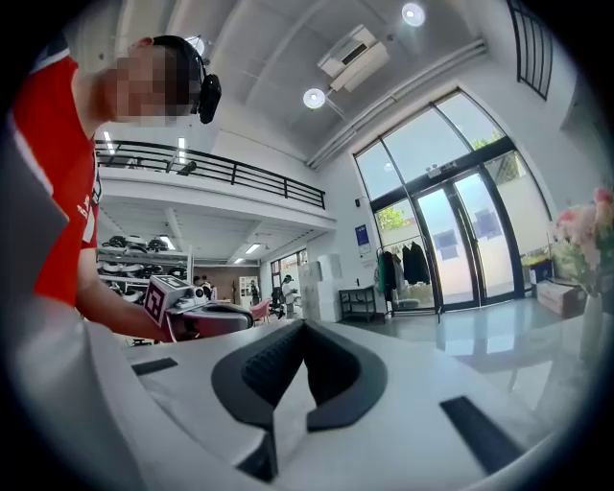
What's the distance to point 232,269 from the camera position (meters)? 6.280m.
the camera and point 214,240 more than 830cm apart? Nope.
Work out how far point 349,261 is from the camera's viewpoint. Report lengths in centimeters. 350.7cm.
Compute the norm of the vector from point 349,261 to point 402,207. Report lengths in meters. 1.791m.
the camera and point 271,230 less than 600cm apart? Yep.
